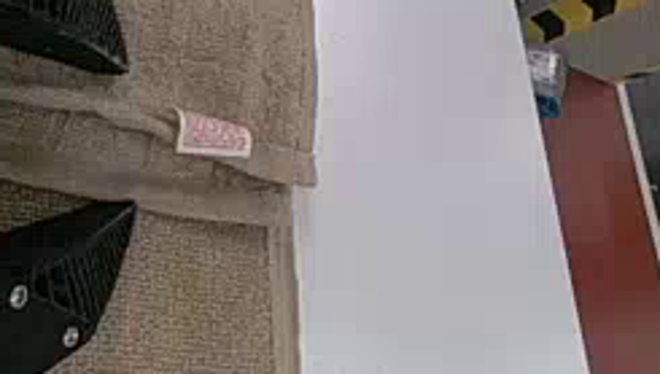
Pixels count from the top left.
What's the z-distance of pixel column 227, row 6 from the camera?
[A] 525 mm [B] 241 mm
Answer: B
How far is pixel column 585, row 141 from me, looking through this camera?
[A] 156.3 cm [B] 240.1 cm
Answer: B
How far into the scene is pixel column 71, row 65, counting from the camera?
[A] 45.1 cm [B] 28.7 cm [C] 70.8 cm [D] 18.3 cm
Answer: D
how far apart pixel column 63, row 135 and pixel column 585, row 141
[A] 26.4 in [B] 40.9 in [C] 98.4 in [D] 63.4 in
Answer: C
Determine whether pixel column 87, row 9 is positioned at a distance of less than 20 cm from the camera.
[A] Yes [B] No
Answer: A
